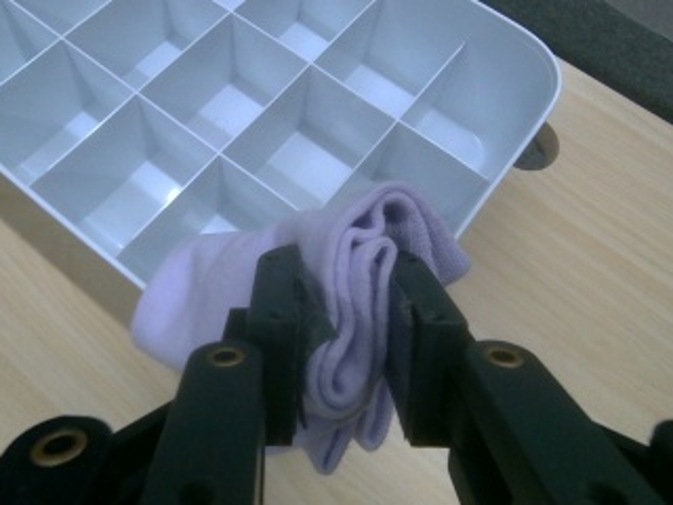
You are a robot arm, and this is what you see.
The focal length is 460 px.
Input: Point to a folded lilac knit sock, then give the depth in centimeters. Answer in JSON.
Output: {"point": [354, 316], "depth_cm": 8.5}
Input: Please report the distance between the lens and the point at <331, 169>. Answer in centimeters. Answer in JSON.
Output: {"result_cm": 30.6}
